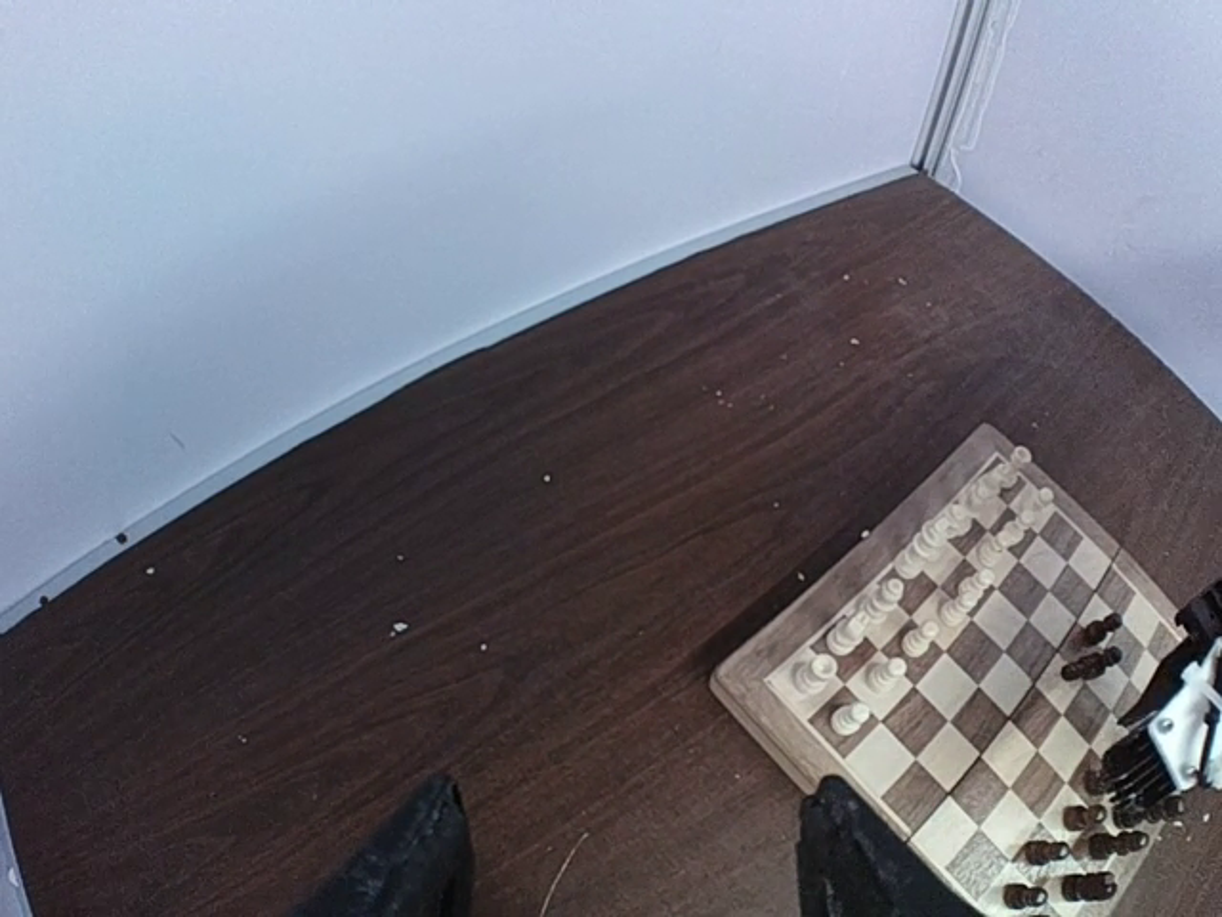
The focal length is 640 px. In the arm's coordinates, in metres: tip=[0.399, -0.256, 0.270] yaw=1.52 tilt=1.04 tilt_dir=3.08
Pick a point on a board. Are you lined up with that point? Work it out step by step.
Board: pixel (969, 755)
Spot straight below the gripper: (627, 856)
Error right in the image ≈ 0.191 m
Error up in the image ≈ 0.040 m
Image right, in the arm's axes = (cos(yaw), sin(yaw)) = (cos(1.52), sin(1.52)) = (0.051, 0.999)
Image up, in the arm's axes = (-sin(yaw), cos(yaw)) = (-0.999, 0.051)
Move = error right · image right + error up · image up = 0.191 · (0.051, 0.999) + 0.040 · (-0.999, 0.051) = (-0.030, 0.193) m
New position = tip + move = (0.399, -0.256) + (-0.030, 0.193) = (0.369, -0.063) m
Distance to move = √((-0.030)² + 0.193²) = 0.195 m
Lined up (within 0.02 m)? 0.195 ≥ 0.02, so no
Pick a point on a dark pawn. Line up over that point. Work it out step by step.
Dark pawn: pixel (1079, 816)
Spot straight below the gripper: (627, 856)
Error right in the image ≈ 0.260 m
Error up in the image ≈ -0.011 m (as if seen from straight overhead; perspective puts the point's pixel above the landing spot)
Image right, in the arm's axes = (cos(yaw), sin(yaw)) = (cos(1.52), sin(1.52)) = (0.051, 0.999)
Image up, in the arm's axes = (-sin(yaw), cos(yaw)) = (-0.999, 0.051)
Move = error right · image right + error up · image up = 0.260 · (0.051, 0.999) + (-0.011) · (-0.999, 0.051) = (0.024, 0.259) m
New position = tip + move = (0.399, -0.256) + (0.024, 0.259) = (0.423, 0.003) m
Distance to move = √(0.024² + 0.259²) = 0.260 m
Lined up already (within 0.02 m)? 0.260 ≥ 0.02, so no
